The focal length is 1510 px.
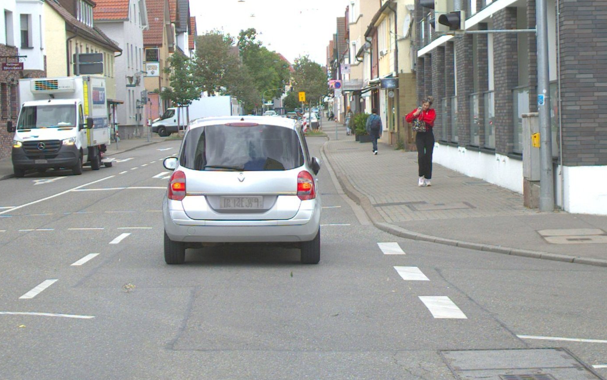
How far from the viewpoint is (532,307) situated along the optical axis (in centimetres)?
1219

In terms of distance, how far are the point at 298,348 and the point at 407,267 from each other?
5.91m

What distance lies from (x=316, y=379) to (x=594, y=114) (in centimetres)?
1300

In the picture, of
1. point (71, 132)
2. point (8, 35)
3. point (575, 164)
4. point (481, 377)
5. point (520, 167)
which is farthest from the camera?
point (8, 35)

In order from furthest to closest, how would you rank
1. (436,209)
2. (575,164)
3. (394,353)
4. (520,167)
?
(520,167)
(436,209)
(575,164)
(394,353)

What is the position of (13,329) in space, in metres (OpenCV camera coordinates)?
(-2.09, 0.99, 10.87)

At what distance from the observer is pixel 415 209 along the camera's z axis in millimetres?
23479

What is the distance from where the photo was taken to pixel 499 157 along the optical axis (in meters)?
31.0

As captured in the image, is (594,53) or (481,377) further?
(594,53)

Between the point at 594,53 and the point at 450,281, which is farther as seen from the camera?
the point at 594,53

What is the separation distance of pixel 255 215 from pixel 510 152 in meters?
14.9

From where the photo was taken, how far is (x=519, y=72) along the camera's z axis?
27.4m

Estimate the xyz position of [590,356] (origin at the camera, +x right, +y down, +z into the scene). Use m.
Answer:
(1.81, 1.04, 9.59)

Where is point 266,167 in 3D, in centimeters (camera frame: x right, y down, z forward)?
(-37, -22, 1503)

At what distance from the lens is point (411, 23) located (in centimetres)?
5896

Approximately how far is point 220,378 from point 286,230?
609 centimetres

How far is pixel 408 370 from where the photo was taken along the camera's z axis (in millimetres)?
9150

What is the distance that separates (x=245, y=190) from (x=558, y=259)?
3.99m

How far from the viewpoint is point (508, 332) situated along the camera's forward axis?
417 inches

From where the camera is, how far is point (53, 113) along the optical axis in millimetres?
46147

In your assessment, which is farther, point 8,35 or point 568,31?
point 8,35

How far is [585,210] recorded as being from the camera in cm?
2103

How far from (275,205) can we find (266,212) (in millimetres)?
117
